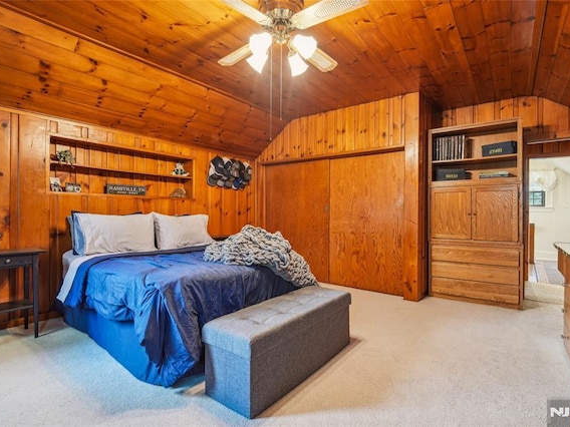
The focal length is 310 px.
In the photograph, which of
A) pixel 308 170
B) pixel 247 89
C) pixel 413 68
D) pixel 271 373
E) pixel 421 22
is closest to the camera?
pixel 271 373

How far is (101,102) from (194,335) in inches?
96.5

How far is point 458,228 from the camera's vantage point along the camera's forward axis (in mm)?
3482

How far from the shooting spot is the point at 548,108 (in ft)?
11.2

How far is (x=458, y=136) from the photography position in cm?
357

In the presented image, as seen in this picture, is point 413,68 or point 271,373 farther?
point 413,68

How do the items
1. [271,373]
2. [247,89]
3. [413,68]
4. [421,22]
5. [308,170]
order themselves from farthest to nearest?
[308,170] → [247,89] → [413,68] → [421,22] → [271,373]

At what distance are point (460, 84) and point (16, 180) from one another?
428 cm

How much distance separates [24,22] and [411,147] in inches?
139

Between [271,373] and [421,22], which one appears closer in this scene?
[271,373]

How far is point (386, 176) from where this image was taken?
3841 millimetres

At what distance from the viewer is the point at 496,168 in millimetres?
3615

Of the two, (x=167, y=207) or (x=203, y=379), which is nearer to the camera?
(x=203, y=379)

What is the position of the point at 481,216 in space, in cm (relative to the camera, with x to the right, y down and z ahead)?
(212, 3, 334)

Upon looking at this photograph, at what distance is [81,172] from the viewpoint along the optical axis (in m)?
3.23

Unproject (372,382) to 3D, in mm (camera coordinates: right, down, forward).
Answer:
(516, 990, 1822)

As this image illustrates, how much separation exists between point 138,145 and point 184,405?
2.87m

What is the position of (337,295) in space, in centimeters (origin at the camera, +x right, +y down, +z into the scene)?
(38, 59, 226)

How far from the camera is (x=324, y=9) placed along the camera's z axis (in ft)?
5.58

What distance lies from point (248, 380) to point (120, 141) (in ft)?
9.66

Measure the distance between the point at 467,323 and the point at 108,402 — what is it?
110 inches

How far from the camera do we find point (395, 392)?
172 cm

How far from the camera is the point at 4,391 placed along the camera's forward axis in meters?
1.75
